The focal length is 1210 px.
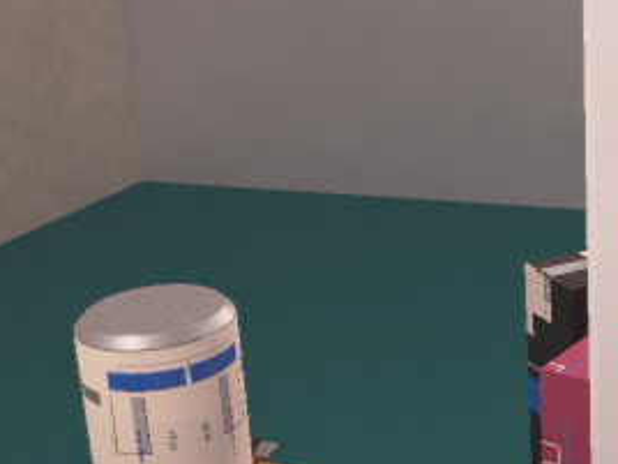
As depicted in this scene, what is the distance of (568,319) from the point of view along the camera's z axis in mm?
787

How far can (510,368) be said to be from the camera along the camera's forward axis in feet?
9.419

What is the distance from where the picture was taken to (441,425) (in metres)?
2.620

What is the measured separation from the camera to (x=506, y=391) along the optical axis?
2.753 metres

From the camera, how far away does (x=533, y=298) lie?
82.7cm

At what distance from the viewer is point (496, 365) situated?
289.1 cm
